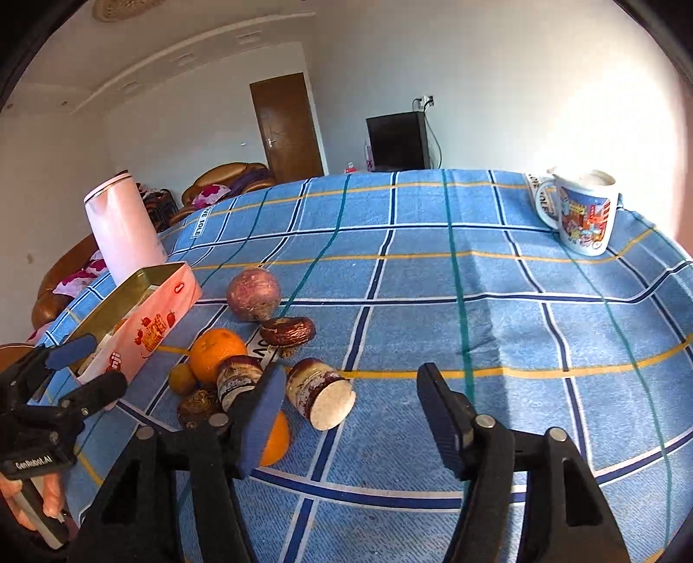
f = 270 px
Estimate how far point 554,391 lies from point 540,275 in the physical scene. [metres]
0.138 metres
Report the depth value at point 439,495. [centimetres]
9.6 centimetres
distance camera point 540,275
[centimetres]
21.6 centimetres
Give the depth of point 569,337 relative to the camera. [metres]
0.149 metres
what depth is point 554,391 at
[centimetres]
12.4 centimetres
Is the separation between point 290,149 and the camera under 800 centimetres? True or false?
True
